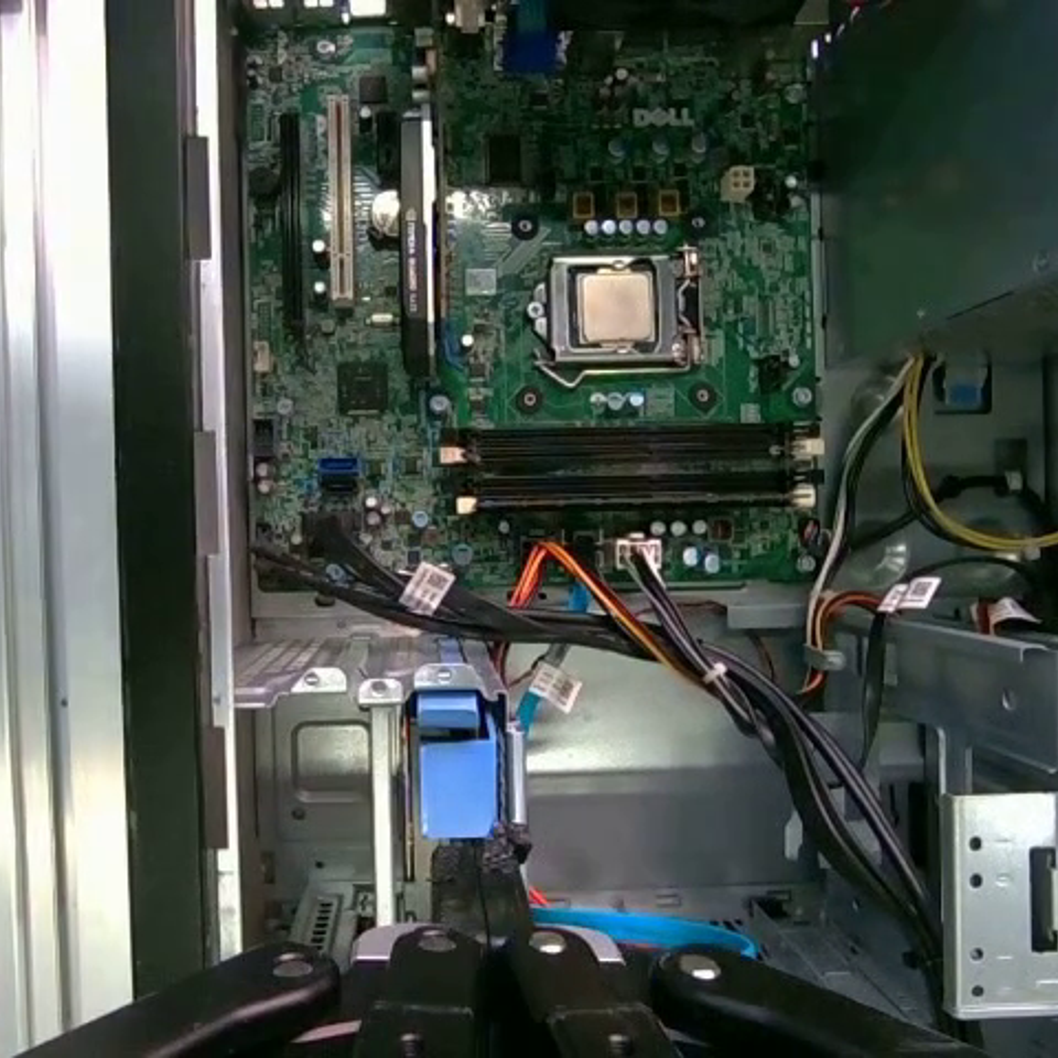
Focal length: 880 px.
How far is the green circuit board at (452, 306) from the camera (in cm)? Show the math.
Real size ≈ 24.1 cm
Opposite edges: (249, 309), (809, 303)
Size in the image = √((809 - 249)² + (309 - 303)²) = 560 px
Depth = focal length · real size / size in the image = 880 · 24.1 / 560 = 37.9 cm
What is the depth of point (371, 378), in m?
0.37
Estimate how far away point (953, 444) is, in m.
0.39
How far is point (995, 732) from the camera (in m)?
0.26
